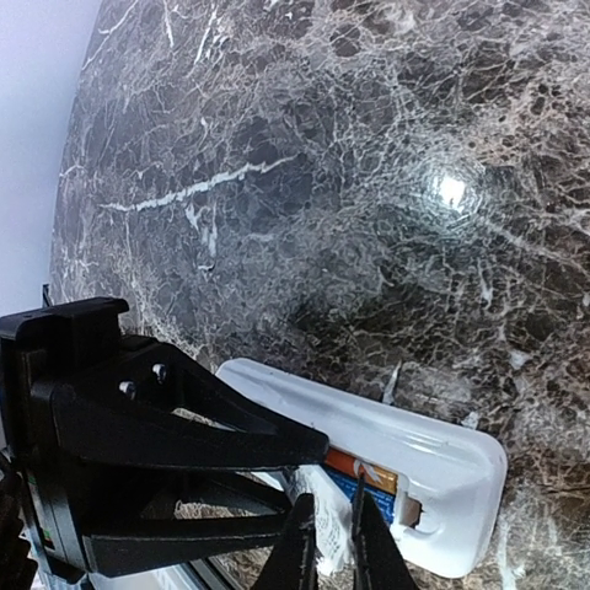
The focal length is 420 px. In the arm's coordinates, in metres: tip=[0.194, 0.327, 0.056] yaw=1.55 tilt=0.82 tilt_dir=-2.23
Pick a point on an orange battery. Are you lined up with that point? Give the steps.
Orange battery: at (346, 464)
Going straight down, the gripper lands at: (402, 470)
Offset right in the picture ≈ -0.020 m
Offset up in the picture ≈ -0.002 m
Picture right, in the arm's axes = (cos(yaw), sin(yaw)) = (cos(1.55), sin(1.55)) = (0.021, 1.000)
Picture up, in the arm's axes = (-sin(yaw), cos(yaw)) = (-1.000, 0.021)
Move = offset right * picture right + offset up * picture up = -0.020 * (0.021, 1.000) + (-0.002) * (-1.000, 0.021) = (0.002, -0.020) m
New position = tip + move = (0.194, 0.327) + (0.002, -0.020) = (0.196, 0.307) m
Distance to move = sqrt(0.002^2 + (-0.020)^2) = 0.02010 m
Lined up (within 0.02 m)? 0.02010 >= 0.02, so no
